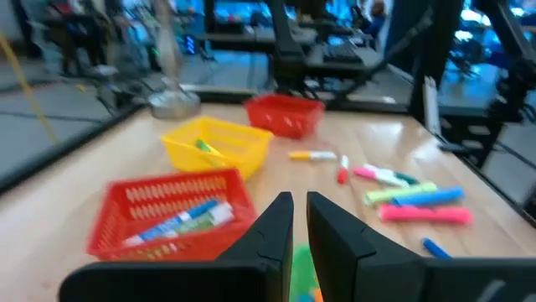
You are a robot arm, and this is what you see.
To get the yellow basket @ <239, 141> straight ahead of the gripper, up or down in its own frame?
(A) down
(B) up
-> A
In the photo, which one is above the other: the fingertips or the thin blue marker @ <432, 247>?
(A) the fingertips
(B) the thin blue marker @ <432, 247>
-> A
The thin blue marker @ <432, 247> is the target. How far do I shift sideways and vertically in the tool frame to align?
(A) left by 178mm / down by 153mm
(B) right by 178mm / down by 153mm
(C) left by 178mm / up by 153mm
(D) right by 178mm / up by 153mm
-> B
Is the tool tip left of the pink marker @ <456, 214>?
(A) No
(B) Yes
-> B
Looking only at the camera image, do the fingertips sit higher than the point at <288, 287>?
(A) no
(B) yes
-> B
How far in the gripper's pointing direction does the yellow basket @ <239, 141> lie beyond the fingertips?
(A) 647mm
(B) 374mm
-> B
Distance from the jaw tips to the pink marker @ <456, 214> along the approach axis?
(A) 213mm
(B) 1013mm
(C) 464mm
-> A
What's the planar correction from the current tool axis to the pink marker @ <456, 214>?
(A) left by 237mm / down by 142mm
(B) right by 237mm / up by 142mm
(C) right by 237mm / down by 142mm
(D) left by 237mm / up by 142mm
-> C
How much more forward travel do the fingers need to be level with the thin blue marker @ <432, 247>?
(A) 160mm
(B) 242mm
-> A
